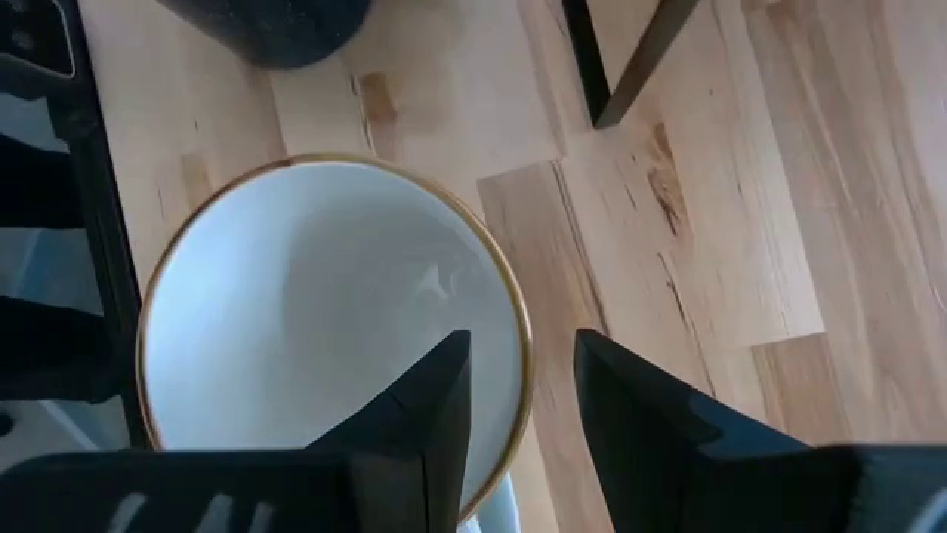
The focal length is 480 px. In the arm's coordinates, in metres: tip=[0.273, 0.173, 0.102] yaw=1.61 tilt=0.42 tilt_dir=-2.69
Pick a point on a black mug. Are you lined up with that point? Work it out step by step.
Black mug: at (284, 34)
Going straight down, the gripper lands at: (547, 315)
Gap right in the image ≈ -0.110 m
Gap up in the image ≈ 0.121 m
Image right, in the arm's axes = (cos(yaw), sin(yaw)) = (cos(1.61), sin(1.61)) = (-0.039, 0.999)
Image up, in the arm's axes = (-sin(yaw), cos(yaw)) = (-0.999, -0.039)
Move = gap right × image right + gap up × image up = -0.110 × (-0.039, 0.999) + 0.121 × (-0.999, -0.039) = (-0.117, -0.115) m
Goal = tip + move = (0.273, 0.173) + (-0.117, -0.115) = (0.156, 0.058) m
Length of the move = √((-0.117)² + (-0.115)²) = 0.164 m
Lined up (within 0.02 m)? 0.164 ≥ 0.02, so no
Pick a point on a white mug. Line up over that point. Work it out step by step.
White mug: at (333, 264)
Going straight down, the gripper lands at: (547, 315)
Gap right in the image ≈ -0.059 m
Gap up in the image ≈ 0.020 m
Image right, in the arm's axes = (cos(yaw), sin(yaw)) = (cos(1.61), sin(1.61)) = (-0.039, 0.999)
Image up, in the arm's axes = (-sin(yaw), cos(yaw)) = (-0.999, -0.039)
Move = gap right × image right + gap up × image up = -0.059 × (-0.039, 0.999) + 0.020 × (-0.999, -0.039) = (-0.018, -0.060) m
Goal = tip + move = (0.273, 0.173) + (-0.018, -0.060) = (0.255, 0.113) m
Length of the move = √((-0.018)² + (-0.060)²) = 0.063 m
Lined up before moving (within 0.02 m)? 0.063 ≥ 0.02, so no
